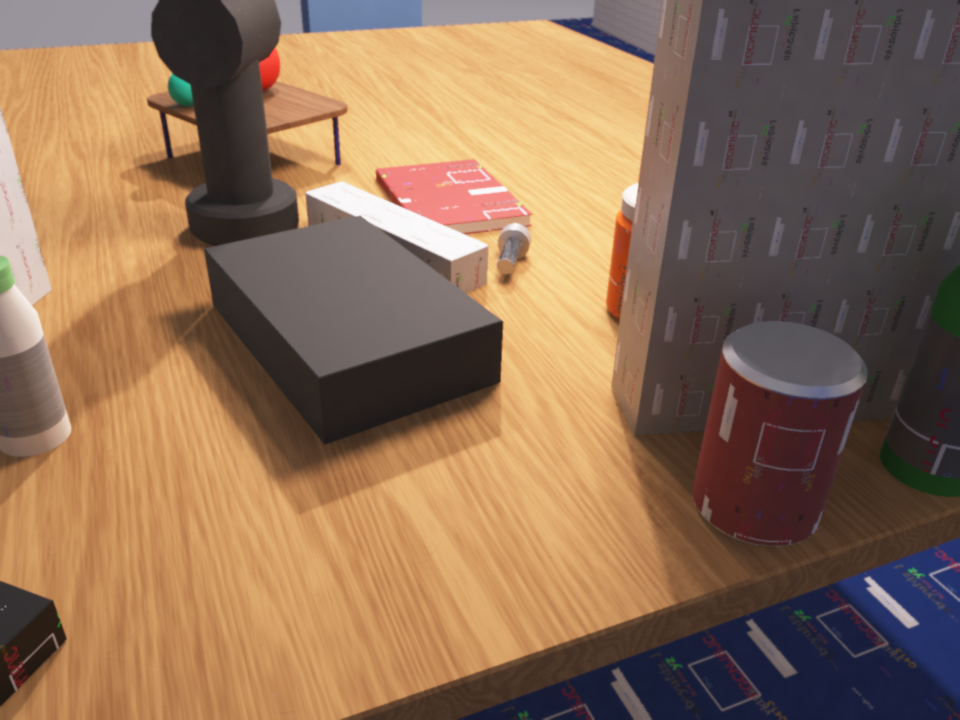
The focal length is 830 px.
Guess how far the surface at (687, 413) is from the lens. Answer in inches. Digits only. -> 21.8
depth of the book at (453, 195)
Answer in inches. Digits only. -> 34.7
What distance separates the can at (776, 431) from the bolt at (512, 246) (inches)? Digits only. -> 14.8
What depth would a depth sensor at the camera report for the bolt at (512, 246) (inches)? Digits only. -> 29.8
I'm trying to tell which is farther from the camera, the box at (353, 324) or the can at (776, 431). -> box
